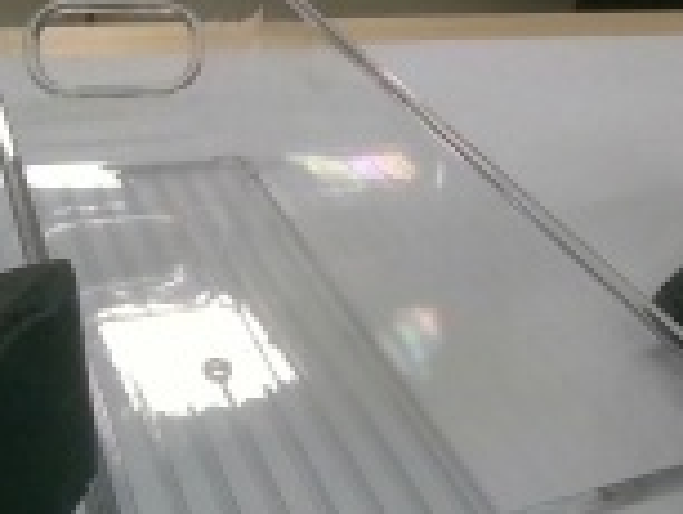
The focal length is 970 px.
How much farther off is pixel (x=212, y=73) than pixel (x=430, y=194)? No need to be exact. Answer in a sentence.
From the camera, pixel (x=212, y=73) is more distant than pixel (x=430, y=194) by 11 cm.
Between pixel (x=127, y=154) and pixel (x=29, y=96), what's the distance? No need to be exact. Answer in a sentence.
The distance separating pixel (x=127, y=154) and pixel (x=29, y=96) is roughly 4 cm.
I want to know how far pixel (x=180, y=181) is from pixel (x=162, y=252). No need to be exact. Answer in a sentence.
Between pixel (x=180, y=181) and pixel (x=162, y=252), the distance is 5 cm.
Distance of pixel (x=274, y=270) from the lens? No need to be exact. Answer in a sentence.
The range from the camera to pixel (x=274, y=270) is 31 cm.
What's the camera depth reading for pixel (x=180, y=181)? No need to be exact. Answer in a sentence.
The estimated depth of pixel (x=180, y=181) from the camera is 35 cm.
How far off is pixel (x=162, y=252) from whoever took this picture? No need to be exact. Answer in a sentence.
From the lens, pixel (x=162, y=252) is about 31 cm away.
What depth would a depth sensor at the camera report for pixel (x=127, y=154)? No need to be exact. Answer in a sentence.
Pixel (x=127, y=154) appears at a camera distance of 35 cm.
Is pixel (x=29, y=96) less than 59 cm away from where the picture was taken?
Yes
